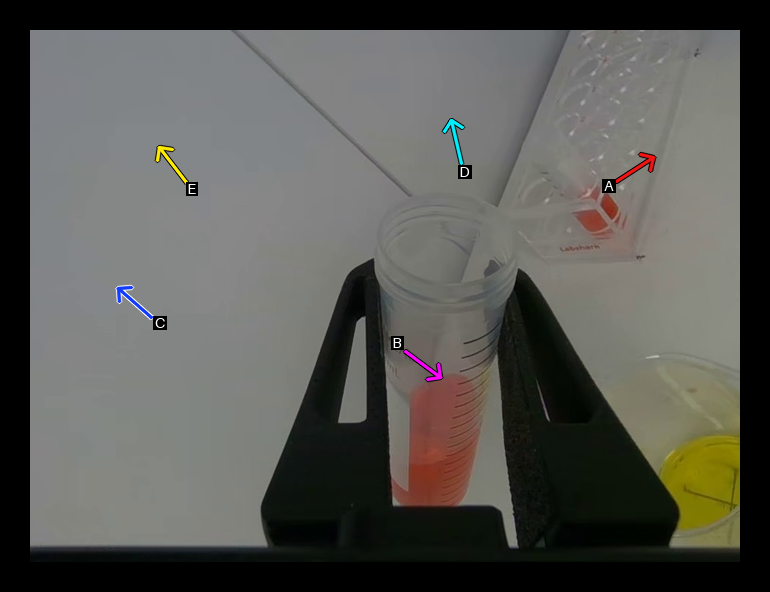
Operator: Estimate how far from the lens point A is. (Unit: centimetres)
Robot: Around 40.9 cm
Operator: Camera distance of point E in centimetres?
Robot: Around 35.3 cm
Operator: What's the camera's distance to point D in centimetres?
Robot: Around 52.7 cm
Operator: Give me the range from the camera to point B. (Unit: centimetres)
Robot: Around 12.0 cm
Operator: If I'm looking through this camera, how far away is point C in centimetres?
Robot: Around 33.3 cm
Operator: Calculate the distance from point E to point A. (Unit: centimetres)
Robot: Around 40.5 cm
